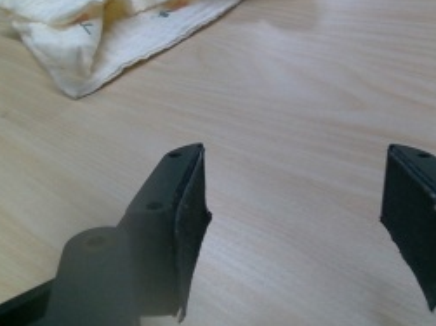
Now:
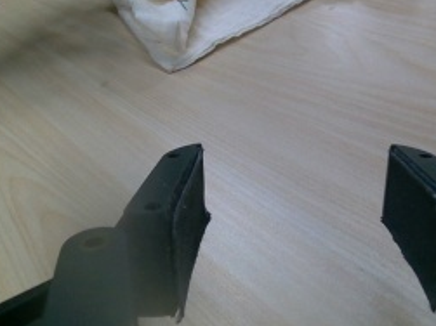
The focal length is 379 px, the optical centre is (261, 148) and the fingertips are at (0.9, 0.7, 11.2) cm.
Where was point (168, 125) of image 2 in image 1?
[71, 154]
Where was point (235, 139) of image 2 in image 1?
[140, 163]
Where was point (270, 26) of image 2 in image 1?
[178, 48]
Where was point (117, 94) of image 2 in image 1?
[17, 125]
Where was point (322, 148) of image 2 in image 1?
[225, 165]
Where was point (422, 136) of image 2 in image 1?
[318, 145]
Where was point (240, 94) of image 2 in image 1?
[146, 117]
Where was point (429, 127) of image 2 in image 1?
[325, 137]
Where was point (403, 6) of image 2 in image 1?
[305, 24]
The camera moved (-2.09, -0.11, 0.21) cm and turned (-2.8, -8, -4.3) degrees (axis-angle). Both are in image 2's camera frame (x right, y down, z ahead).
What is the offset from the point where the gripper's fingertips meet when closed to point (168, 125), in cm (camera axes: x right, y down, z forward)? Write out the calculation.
Match in image 1: (71, 154)
Lens distortion: small
Corrected for the turn = (71, 154) rotated by (2.8, 8, 4.3) degrees = (134, 124)
Disparity in x = 134 - 168 = -34 px
Pixels from centre = 134 - 261 = -127 px
Depth = (focal length · move right - pixels from centre · move ahead) / disparity = (379 · (-2.09) - (-127) · 0.21) / (-34) = (-792.11 - (-26.67)) / (-34) = -765.44 / (-34) = 22.5 cm
Right of the camera = (x - centre x) · depth / focal length = (168 - 261) · 22.5 / 379 = -5.5 cm
Down from the camera = (y - centre y) · depth / focal length = (125 - 148) · 22.5 / 379 = -1.4 cm
Offset = (right, down, depth) - fingertips = (-5.5, -1.4, 22.5) - (0.9, 0.7, 11.2) = (-6.4, -2.1, 11.3) cm
Would the fingertips close on that exact spot? no
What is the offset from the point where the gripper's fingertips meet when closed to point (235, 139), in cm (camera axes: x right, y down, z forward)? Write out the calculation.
Match in image 1: (140, 163)
Lens distortion: small
Corrected for the turn = (140, 163) rotated by (2.8, 8, 4.3) degrees = (196, 137)
Disparity in x = 196 - 235 = -39 px
Pixels from centre = 196 - 261 = -65 px
Depth = (focal length · move right - pixels from centre · move ahead) / disparity = (379 · (-2.09) - (-65) · 0.21) / (-39) = (-792.11 - (-13.65)) / (-39) = -778.46 / (-39) = 20.0 cm
Right of the camera = (x - centre x) · depth / focal length = (235 - 261) · 20.0 / 379 = -1.4 cm
Down from the camera = (y - centre y) · depth / focal length = (139 - 148) · 20.0 / 379 = -0.5 cm
Offset = (right, down, depth) - fingertips = (-1.4, -0.5, 20.0) - (0.9, 0.7, 11.2) = (-2.3, -1.2, 8.8) cm
Would the fingertips close on that exact spot? no
